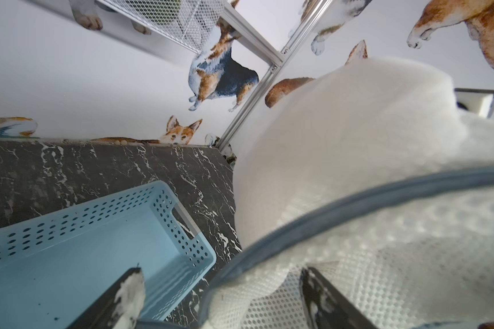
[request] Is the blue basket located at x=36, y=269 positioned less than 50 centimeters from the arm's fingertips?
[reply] Yes.
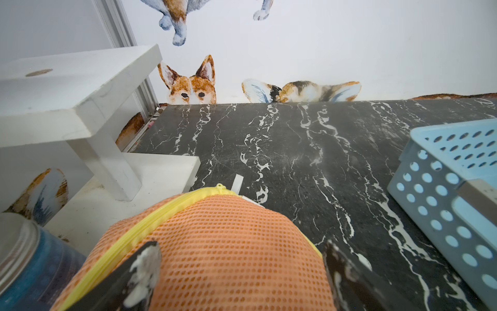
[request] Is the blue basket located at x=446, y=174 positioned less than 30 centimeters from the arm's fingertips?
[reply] Yes.
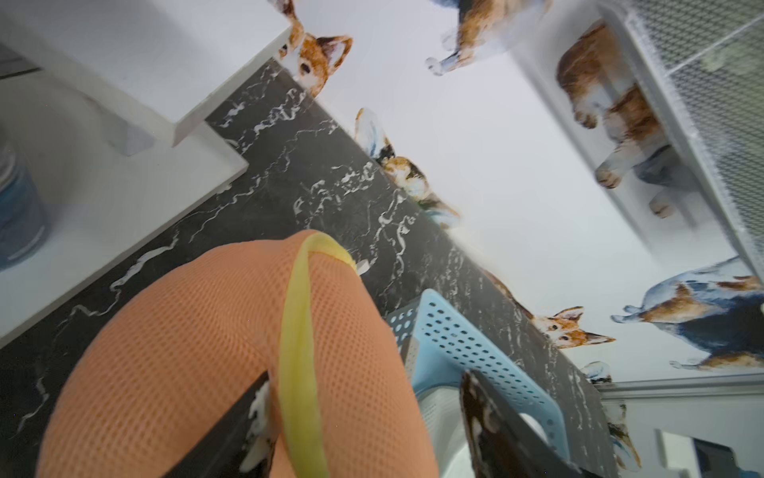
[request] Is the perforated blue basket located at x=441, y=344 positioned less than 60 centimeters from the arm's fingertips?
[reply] Yes.
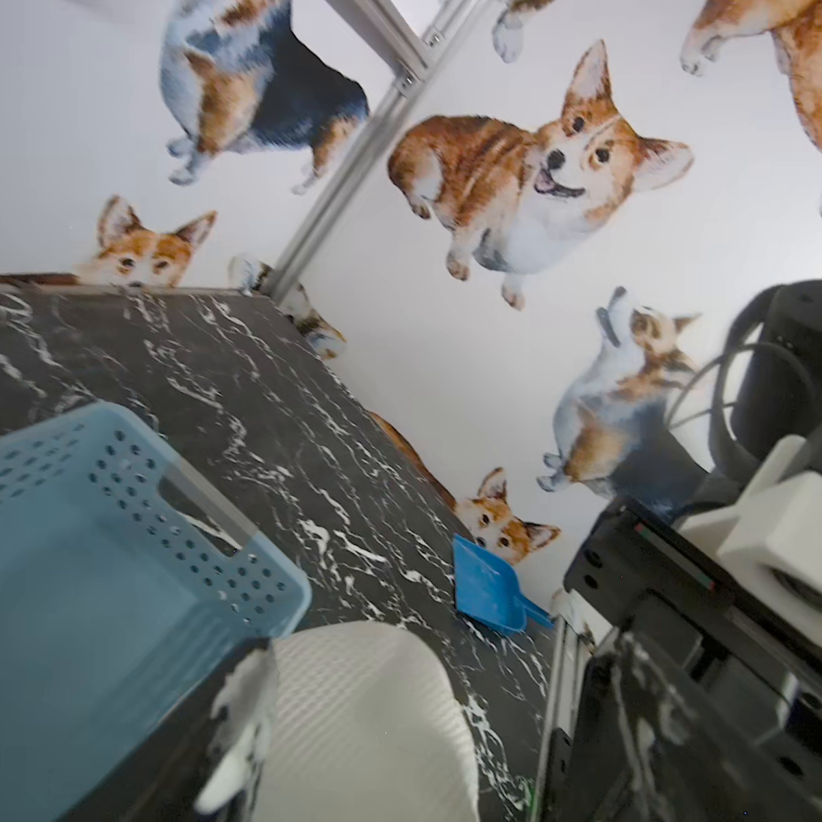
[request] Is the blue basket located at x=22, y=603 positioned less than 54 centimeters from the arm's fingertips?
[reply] Yes.
